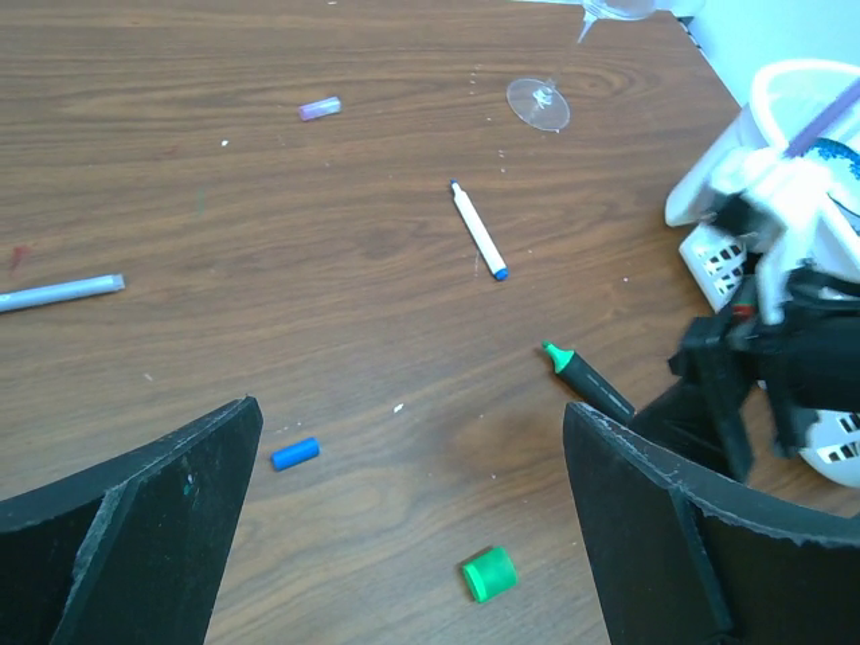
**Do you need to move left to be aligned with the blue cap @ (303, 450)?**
yes

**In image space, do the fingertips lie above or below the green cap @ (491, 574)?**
above

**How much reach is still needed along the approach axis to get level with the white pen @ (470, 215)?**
~12.7 in

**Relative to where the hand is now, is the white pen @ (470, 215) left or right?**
right

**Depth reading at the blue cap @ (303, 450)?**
~13.8 in

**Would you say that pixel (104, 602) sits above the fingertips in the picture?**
no

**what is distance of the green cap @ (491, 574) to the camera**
~13.8 in

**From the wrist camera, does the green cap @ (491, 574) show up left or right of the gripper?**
right

